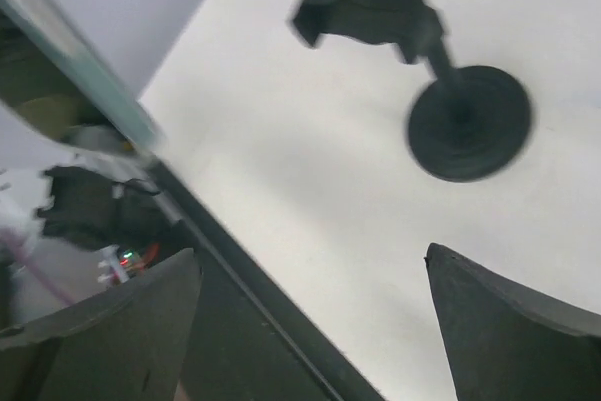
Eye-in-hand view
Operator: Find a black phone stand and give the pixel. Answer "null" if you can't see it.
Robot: (469, 123)
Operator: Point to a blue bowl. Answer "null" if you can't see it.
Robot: null
